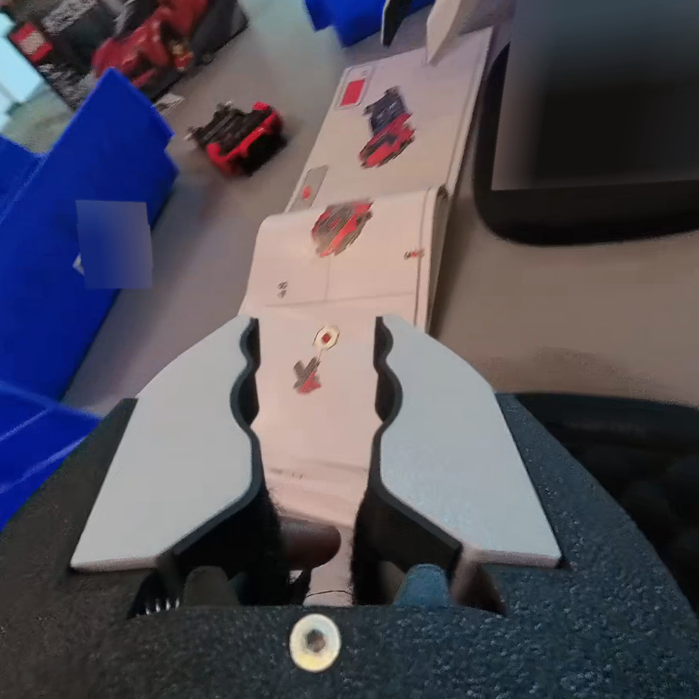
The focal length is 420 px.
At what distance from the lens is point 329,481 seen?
0.20 meters

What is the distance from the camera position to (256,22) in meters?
0.56

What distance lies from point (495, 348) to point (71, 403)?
0.981 ft

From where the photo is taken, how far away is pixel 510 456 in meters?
0.08

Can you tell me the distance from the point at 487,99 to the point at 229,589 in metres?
0.31

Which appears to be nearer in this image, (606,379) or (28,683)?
(28,683)

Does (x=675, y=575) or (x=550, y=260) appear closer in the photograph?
(x=675, y=575)

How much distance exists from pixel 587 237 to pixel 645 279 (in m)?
0.03

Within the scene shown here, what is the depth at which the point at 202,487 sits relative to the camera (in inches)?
2.81

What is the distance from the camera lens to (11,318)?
27.0 centimetres

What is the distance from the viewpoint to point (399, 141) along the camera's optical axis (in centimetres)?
31.2

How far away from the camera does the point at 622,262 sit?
206 mm

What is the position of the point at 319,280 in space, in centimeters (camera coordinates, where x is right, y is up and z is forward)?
(-2.0, 4.2, 25.7)

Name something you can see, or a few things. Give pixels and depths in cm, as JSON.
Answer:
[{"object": "open instruction booklet", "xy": [391, 181], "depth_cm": 29.3}]

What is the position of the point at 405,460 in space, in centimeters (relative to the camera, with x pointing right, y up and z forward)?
(1.0, -2.0, 7.9)

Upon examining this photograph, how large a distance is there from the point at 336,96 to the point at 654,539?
0.39 m

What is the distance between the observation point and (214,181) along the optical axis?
390 millimetres

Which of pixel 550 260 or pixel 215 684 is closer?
pixel 215 684
